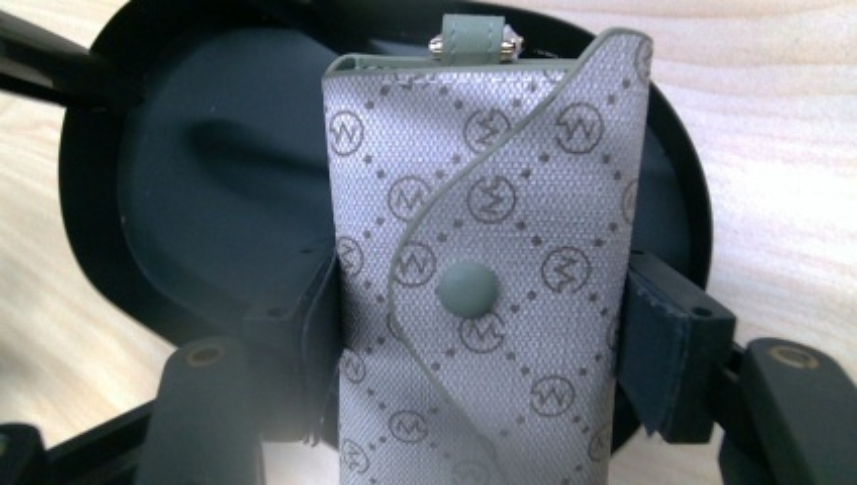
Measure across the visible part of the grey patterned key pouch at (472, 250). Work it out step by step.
True size ≈ 5.3 cm
Endpoints: (338, 250), (627, 250)
Apparent size = 627 − 338 = 289 px
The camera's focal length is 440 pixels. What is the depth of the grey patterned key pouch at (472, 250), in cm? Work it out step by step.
Depth = focal length × true size / apparent size = 440 × 5.3 / 289 = 8.1 cm
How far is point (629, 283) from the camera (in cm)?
8.2
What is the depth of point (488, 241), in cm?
7.7
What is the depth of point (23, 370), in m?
0.29
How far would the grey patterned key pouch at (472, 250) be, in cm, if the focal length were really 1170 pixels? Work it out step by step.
Depth = focal length × true size / apparent size = 1170 × 5.3 / 289 = 21.5 cm
